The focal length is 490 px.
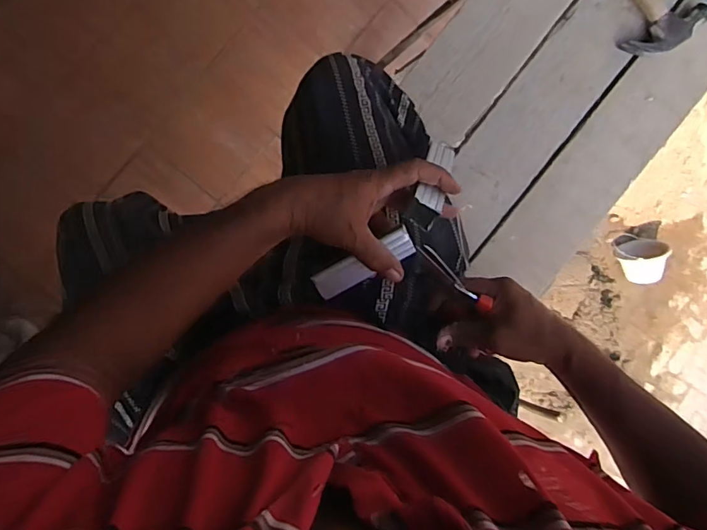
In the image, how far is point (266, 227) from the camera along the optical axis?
456 millimetres

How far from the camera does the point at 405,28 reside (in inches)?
79.06

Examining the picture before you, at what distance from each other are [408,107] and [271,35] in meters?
1.734

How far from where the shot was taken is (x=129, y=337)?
1.405 ft

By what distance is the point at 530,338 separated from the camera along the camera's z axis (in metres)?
0.486

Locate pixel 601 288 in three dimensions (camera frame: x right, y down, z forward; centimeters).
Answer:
(125.2, 11.9, 244.4)

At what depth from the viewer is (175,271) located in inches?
17.54

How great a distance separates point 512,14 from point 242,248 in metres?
0.498

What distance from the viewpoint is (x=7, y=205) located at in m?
2.139

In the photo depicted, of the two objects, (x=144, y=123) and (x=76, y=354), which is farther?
(x=144, y=123)

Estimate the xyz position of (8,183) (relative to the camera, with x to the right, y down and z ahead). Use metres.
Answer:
(-1.476, -0.350, 2.124)

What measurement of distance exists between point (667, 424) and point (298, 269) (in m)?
0.401

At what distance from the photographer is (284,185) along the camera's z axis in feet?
1.466

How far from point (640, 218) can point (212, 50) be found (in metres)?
2.207

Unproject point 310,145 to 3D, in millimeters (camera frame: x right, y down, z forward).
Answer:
(-51, -143, 585)

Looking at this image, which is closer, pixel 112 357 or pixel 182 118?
pixel 112 357

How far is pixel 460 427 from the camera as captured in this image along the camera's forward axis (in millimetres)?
341

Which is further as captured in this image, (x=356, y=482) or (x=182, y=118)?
(x=182, y=118)

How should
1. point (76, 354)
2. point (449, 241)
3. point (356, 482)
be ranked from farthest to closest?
1. point (449, 241)
2. point (76, 354)
3. point (356, 482)

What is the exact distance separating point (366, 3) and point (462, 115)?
1.765 m

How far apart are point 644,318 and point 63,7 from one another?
117.41 inches

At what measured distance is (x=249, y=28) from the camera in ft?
6.937

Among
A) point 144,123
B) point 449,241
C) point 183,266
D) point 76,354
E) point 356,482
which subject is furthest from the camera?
point 144,123
